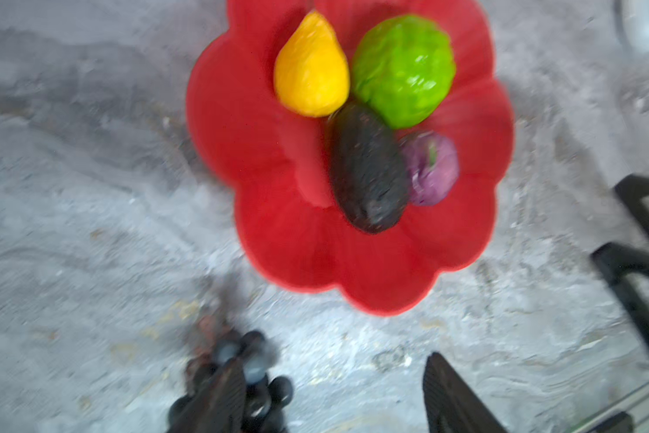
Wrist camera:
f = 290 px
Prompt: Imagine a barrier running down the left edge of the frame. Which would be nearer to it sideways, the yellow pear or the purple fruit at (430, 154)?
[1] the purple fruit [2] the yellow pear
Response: 2

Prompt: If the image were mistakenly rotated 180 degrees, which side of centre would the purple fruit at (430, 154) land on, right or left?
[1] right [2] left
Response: 2

